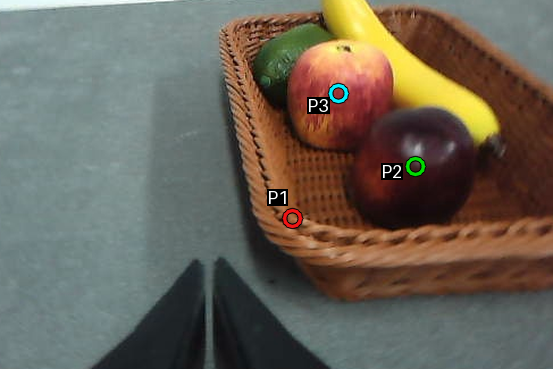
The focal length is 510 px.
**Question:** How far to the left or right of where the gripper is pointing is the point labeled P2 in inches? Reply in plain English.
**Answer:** Measured left/right from the fingertips, the point labeled P2 sits 4.0 inches right.

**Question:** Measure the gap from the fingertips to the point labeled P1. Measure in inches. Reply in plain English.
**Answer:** Straight-line range from the fingertips to the point labeled P1: 4.0 inches.

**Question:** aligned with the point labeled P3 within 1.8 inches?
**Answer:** No.

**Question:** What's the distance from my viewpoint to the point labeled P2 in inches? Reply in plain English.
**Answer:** The point labeled P2 sits 10.2 inches from the camera.

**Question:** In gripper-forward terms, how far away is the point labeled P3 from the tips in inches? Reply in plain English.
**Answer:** Counting only the direction the gripper points, the point labeled P3 is ahead of the jaw tips by 8.3 inches.

